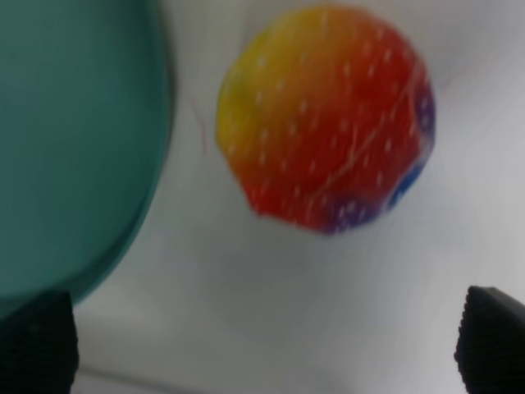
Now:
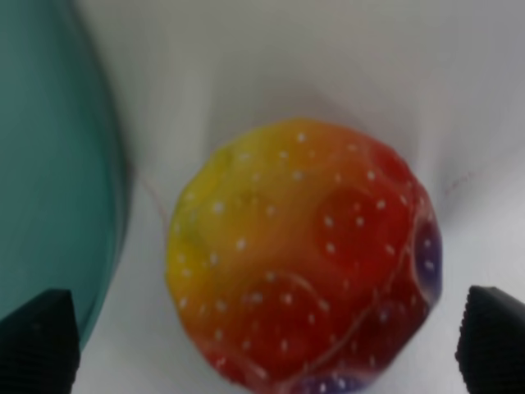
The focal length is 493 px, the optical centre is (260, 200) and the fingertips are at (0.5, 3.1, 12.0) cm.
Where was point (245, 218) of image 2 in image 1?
[282, 67]
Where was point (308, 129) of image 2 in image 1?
[330, 11]
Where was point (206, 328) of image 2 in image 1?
[251, 159]
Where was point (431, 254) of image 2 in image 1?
[427, 111]
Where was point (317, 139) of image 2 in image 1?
[337, 15]
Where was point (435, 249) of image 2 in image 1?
[431, 108]
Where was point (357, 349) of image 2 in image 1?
[368, 165]
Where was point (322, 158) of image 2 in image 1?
[341, 26]
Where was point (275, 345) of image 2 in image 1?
[306, 164]
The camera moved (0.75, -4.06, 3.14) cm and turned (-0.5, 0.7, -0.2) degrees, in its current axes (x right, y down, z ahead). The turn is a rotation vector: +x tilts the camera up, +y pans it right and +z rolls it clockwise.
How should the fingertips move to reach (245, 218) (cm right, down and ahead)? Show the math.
In image 1: (282, 67)
Lens distortion: small
With the camera's turn undone = (282, 67) rotated by (0.5, -0.7, 0.2) degrees = (276, 63)
Shift in y = 63 − 218 = -155 px
Pixels from centre = 63 − 200 = -137 px
Depth = (focal length × move down − pixels from centre × move ahead) / shift = (493 × (-4.06) − (-137) × 3.14) / (-155) = (-2001.58 − (-430.18)) / (-155) = -1571.4 / (-155) = 10.1 cm
Right of the camera = (x − centre x) × depth / focal length = (245 − 260) × 10.1 / 493 = -0.3 cm
Down from the camera = (y − centre y) × depth / focal length = (218 − 200) × 10.1 / 493 = 0.4 cm
Offset = (right, down, depth) − fingertips = (-0.3, 0.4, 10.1) − (0.5, 3.1, 12.0) = (-0.8, -2.7, -1.9) cm
Would closing now pinch that exact spot? no
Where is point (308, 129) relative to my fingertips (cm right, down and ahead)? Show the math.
In image 1: (330, 11)
Lens distortion: small
With the camera's turn undone = (330, 11) rotated by (0.5, -0.7, 0.2) degrees = (325, 7)
Shift in y = 7 − 129 = -122 px
Pixels from centre = 7 − 200 = -193 px
Depth = (focal length × move down − pixels from centre × move ahead) / shift = (493 × (-4.06) − (-193) × 3.14) / (-122) = (-2001.58 − (-606.02)) / (-122) = -1395.56 / (-122) = 11.4 cm
Right of the camera = (x − centre x) × depth / focal length = (308 − 260) × 11.4 / 493 = 1.1 cm
Down from the camera = (y − centre y) × depth / focal length = (129 − 200) × 11.4 / 493 = -1.6 cm
Offset = (right, down, depth) − fingertips = (1.1, -1.6, 11.4) − (0.5, 3.1, 12.0) = (0.6, -4.7, -0.6) cm
Would closing now pinch that exact spot? no
